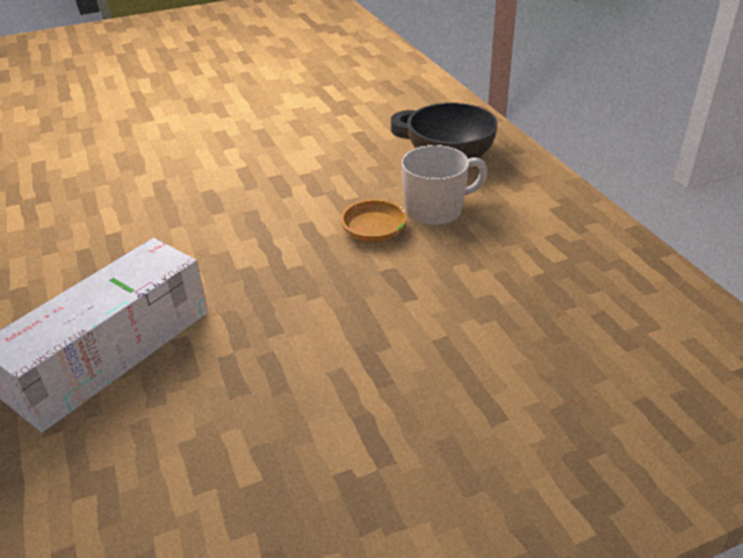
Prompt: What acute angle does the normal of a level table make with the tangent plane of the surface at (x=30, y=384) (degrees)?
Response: 0 degrees.

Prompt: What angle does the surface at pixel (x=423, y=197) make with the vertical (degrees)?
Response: 3 degrees.

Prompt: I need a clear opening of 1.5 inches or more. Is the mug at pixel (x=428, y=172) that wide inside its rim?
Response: Yes.

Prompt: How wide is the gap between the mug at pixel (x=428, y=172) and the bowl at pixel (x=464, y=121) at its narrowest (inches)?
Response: 1.5 inches.

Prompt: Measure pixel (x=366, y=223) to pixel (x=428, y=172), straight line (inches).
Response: 4.5 inches.

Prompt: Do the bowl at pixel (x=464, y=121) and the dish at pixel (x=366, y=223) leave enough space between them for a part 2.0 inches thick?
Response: Yes.

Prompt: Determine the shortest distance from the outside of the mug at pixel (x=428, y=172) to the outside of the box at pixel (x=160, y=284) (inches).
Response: 11.2 inches.

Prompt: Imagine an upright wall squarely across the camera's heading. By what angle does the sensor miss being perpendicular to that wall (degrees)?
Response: 51 degrees.

